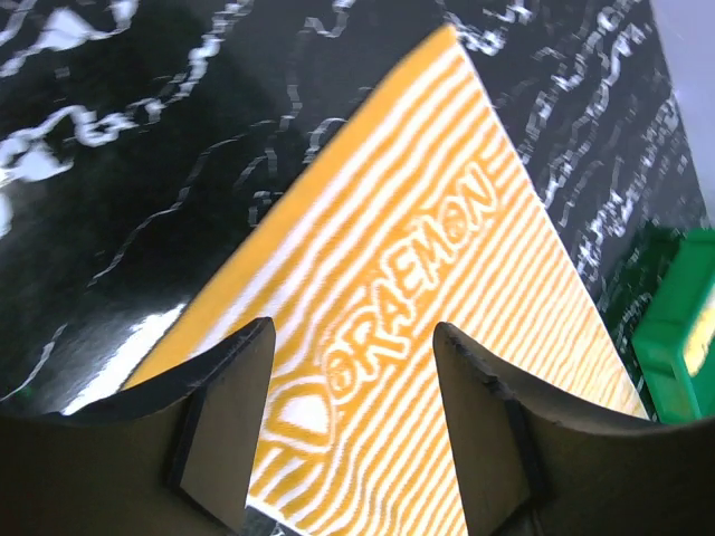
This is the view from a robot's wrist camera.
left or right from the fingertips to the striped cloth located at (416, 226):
right
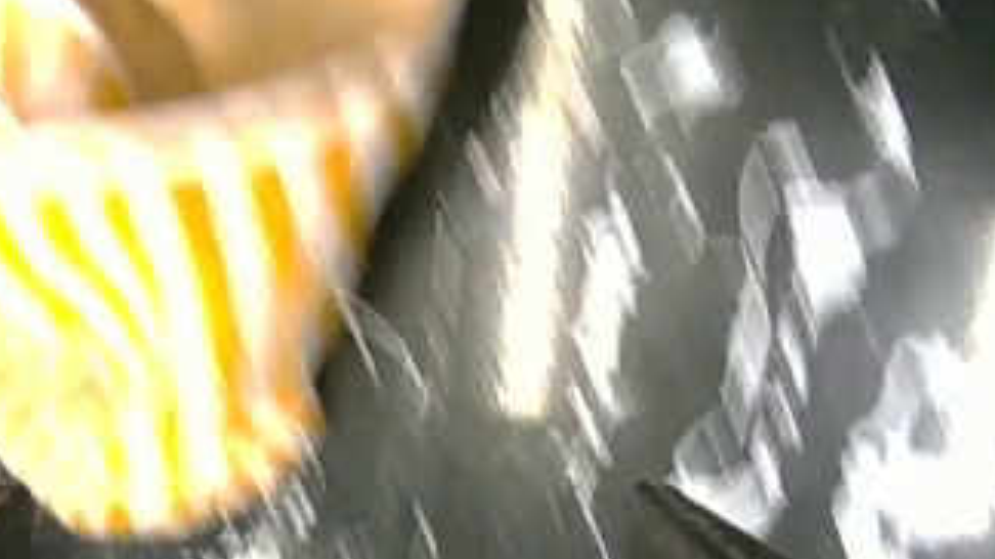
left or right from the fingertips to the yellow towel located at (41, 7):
left
